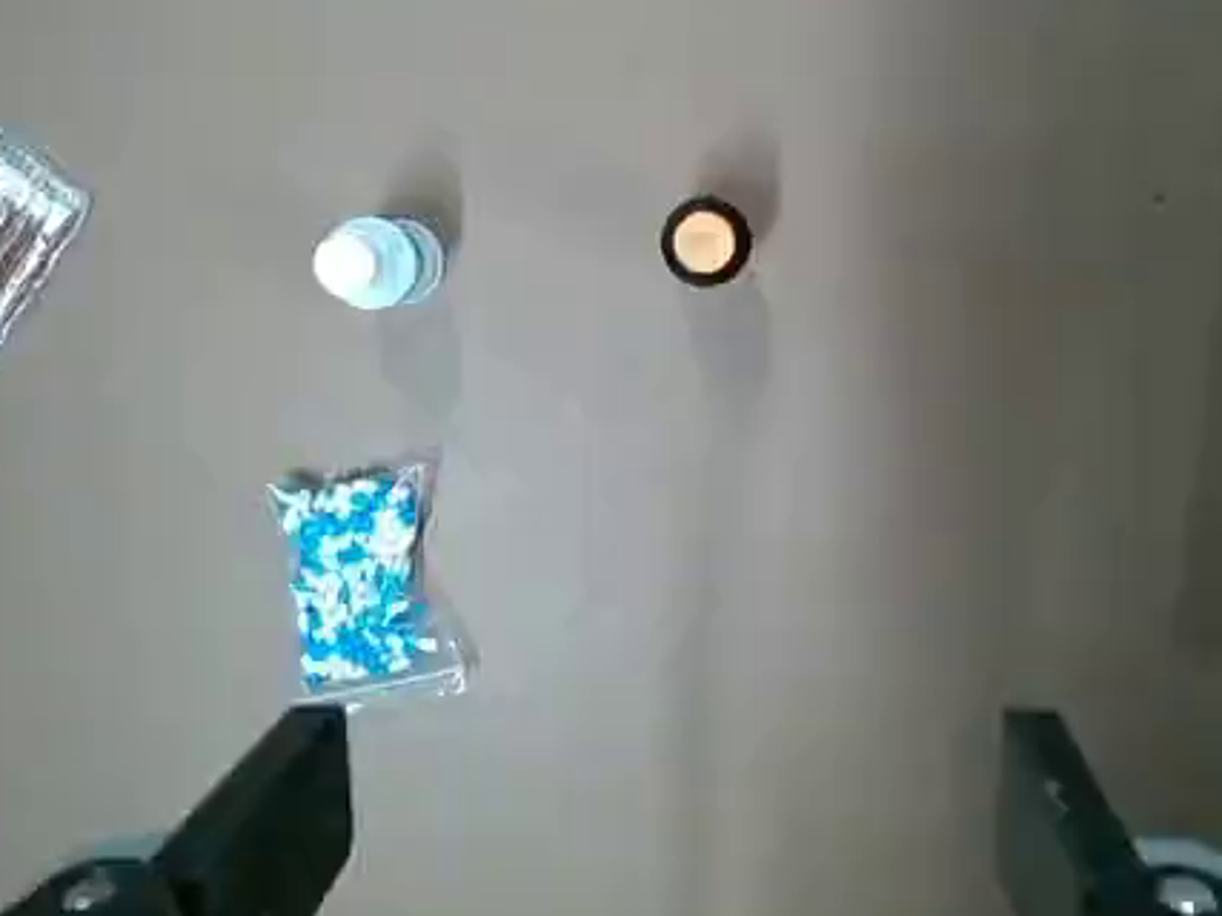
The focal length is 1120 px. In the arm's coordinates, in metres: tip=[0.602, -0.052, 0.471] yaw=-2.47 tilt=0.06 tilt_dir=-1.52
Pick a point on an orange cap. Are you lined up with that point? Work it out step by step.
Orange cap: pixel (708, 239)
Where the gripper would land: (712, 390)
Error right in the image: about -0.002 m
Error up in the image: about 0.082 m
Image right, in the arm's axes = (cos(yaw), sin(yaw)) = (cos(-2.47), sin(-2.47)) = (-0.783, -0.622)
Image up, in the arm's axes = (-sin(yaw), cos(yaw)) = (0.622, -0.783)
Move = error right * image right + error up * image up = -0.002 * (-0.783, -0.622) + 0.082 * (0.622, -0.783) = (0.053, -0.063) m
Target = tip + move = (0.602, -0.052) + (0.053, -0.063) = (0.655, -0.115) m
Length of the move = sqrt(0.053^2 + (-0.063)^2) = 0.082 m
Lined up (within 0.02 m)? 0.082 >= 0.02, so no
